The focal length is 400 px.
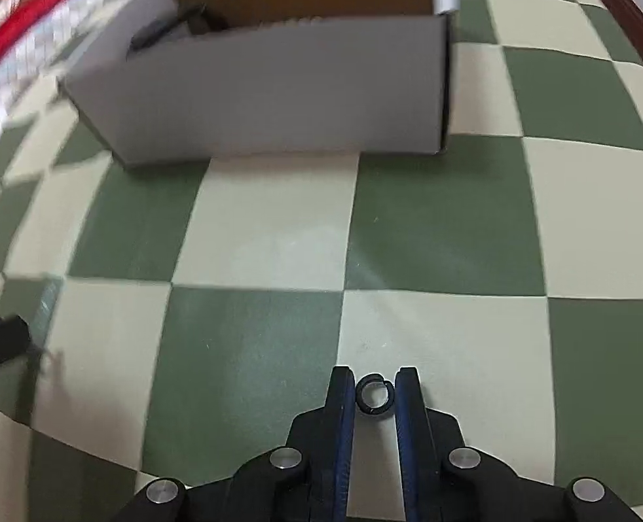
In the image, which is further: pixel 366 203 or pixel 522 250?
pixel 366 203

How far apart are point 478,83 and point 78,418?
257mm

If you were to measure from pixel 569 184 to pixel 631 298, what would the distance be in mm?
58

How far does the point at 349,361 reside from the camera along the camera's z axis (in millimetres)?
138

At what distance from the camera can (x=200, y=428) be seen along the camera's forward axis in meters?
0.138

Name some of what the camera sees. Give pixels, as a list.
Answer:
- dark open-gapped ring (375, 396)

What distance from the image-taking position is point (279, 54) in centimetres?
13.5

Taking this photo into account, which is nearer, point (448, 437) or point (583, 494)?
point (583, 494)

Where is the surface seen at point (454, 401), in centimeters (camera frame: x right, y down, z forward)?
(4.3, 4.7, 12.3)

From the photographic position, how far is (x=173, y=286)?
16.8cm

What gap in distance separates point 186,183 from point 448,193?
0.126 meters

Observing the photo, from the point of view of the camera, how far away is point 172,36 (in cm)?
20.4

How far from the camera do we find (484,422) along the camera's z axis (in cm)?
11.8

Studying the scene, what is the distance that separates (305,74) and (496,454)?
0.152 metres

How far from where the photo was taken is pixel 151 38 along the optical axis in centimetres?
18.2

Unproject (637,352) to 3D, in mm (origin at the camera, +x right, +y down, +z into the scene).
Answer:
(116, 34, 113)

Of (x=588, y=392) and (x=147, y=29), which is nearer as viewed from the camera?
(x=588, y=392)

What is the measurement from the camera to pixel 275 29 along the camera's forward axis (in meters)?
0.125
